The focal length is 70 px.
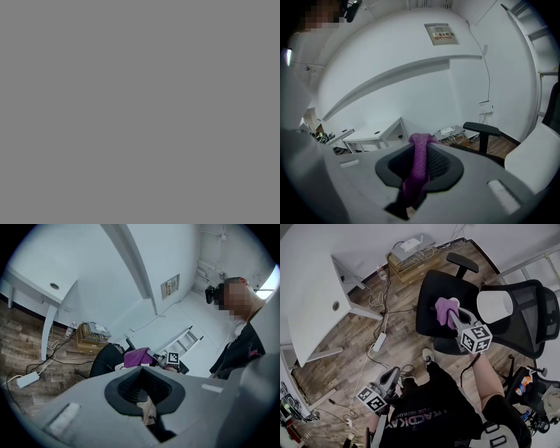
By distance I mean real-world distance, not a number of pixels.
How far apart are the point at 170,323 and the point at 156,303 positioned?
2.159 ft

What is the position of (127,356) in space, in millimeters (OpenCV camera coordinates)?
(-85, 140, 399)

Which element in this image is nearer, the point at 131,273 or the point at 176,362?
the point at 176,362

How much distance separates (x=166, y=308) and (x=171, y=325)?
489 mm

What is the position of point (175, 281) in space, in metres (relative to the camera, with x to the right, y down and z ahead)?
(0.717, -1.086, 1.046)

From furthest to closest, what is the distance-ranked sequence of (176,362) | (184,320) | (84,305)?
(184,320)
(84,305)
(176,362)

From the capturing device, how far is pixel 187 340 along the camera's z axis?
1388 mm

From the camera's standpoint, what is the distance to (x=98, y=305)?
2.702 feet

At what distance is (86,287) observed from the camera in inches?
21.57

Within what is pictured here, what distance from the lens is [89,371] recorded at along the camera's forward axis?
686 mm

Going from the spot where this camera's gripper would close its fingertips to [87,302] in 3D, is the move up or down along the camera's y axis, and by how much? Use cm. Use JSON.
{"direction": "up", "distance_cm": 46.9}

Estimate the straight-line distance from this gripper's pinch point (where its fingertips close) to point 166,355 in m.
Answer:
0.254

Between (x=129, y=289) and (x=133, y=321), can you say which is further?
(x=133, y=321)

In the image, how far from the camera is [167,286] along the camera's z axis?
107.8 centimetres

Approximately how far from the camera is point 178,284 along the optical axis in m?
1.143

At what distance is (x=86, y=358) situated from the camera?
77.9 cm

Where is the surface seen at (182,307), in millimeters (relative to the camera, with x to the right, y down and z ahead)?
(1168, -738, 1611)

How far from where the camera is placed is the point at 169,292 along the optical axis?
4.058 feet

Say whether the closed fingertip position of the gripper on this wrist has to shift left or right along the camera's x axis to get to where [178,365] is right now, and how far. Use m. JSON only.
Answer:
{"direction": "right", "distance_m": 0.190}

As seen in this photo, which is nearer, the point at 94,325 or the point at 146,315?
the point at 94,325

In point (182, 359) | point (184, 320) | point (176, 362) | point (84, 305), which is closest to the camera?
point (176, 362)

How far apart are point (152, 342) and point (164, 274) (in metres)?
1.396

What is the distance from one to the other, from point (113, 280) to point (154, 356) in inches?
38.14

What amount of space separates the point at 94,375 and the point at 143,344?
136.0 cm

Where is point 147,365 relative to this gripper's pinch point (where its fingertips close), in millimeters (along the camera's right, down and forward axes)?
(29, 123, 243)

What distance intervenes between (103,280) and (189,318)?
195.9 cm

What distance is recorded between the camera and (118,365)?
54.6 centimetres
